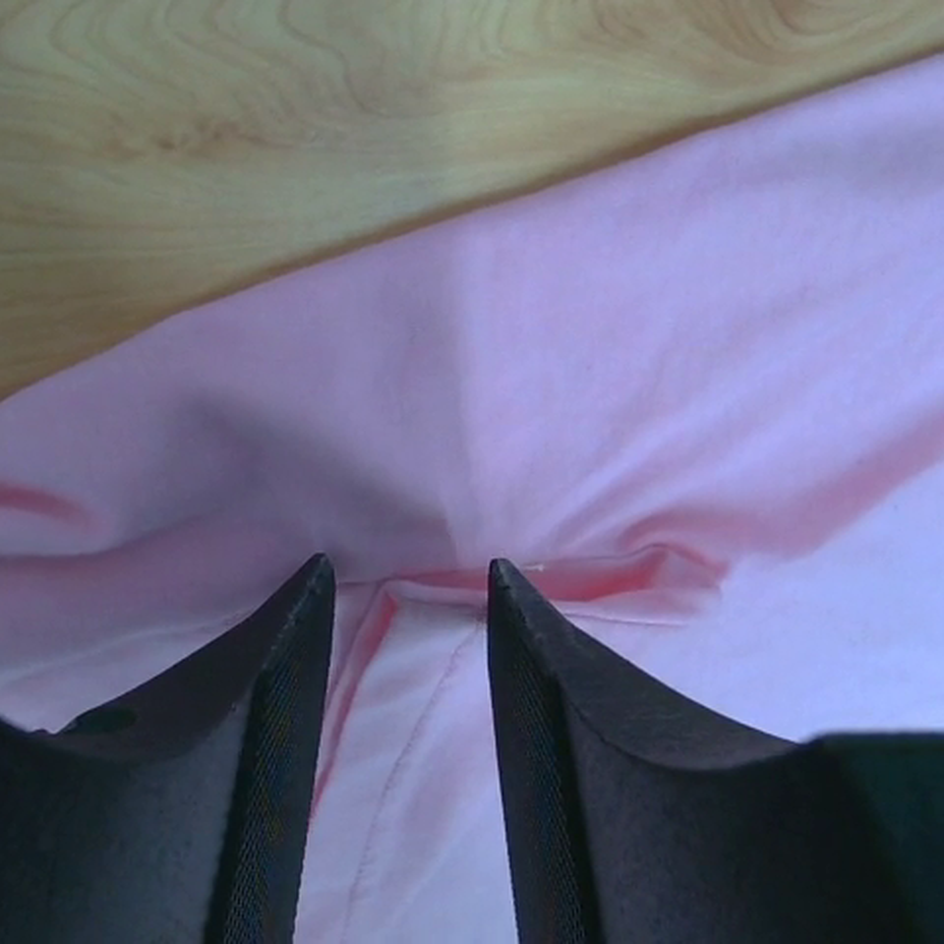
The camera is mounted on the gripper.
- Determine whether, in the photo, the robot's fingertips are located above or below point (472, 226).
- below
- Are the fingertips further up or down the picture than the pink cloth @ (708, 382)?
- down
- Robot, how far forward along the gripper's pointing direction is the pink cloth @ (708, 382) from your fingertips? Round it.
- 2 inches
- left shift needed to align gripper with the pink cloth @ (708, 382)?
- no
